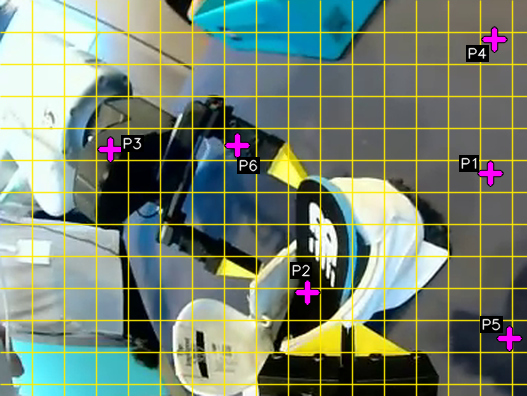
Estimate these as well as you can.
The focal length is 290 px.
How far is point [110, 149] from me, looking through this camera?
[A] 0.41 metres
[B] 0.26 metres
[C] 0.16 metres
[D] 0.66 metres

C

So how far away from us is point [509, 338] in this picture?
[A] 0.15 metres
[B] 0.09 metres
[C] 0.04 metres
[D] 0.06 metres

A

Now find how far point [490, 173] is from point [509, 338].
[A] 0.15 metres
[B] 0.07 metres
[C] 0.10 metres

A

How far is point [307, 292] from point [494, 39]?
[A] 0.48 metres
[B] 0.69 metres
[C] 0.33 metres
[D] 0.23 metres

C

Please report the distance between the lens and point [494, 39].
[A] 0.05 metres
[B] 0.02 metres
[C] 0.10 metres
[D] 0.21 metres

D

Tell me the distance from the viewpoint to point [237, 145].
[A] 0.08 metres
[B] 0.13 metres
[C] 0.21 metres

C

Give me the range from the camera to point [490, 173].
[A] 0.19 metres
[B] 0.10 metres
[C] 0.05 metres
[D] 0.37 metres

A

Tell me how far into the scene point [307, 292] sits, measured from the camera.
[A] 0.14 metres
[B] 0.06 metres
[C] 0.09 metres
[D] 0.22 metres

D

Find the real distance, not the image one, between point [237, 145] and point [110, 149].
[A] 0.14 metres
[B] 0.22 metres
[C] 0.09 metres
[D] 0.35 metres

C

